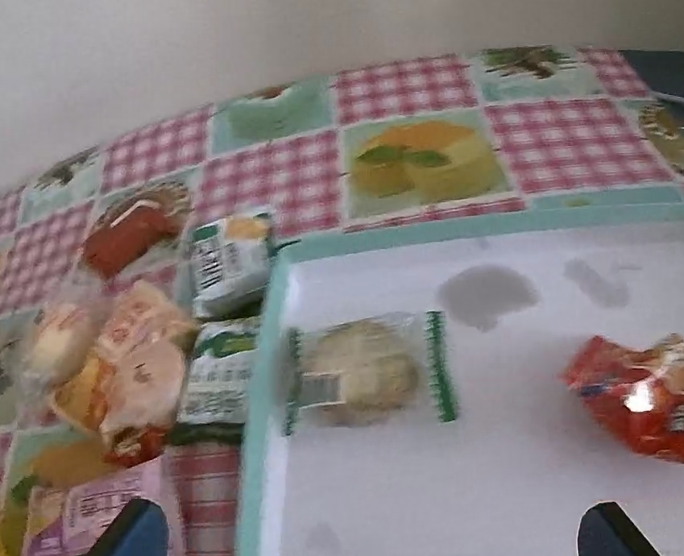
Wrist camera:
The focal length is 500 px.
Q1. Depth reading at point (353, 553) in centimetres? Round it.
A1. Roughly 19 centimetres

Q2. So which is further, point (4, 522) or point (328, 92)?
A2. Point (328, 92)

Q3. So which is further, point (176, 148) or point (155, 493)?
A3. Point (176, 148)

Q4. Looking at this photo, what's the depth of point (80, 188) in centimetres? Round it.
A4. Roughly 47 centimetres

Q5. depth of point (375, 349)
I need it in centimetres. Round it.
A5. Roughly 23 centimetres

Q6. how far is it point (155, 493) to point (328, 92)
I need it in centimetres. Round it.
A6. Roughly 37 centimetres

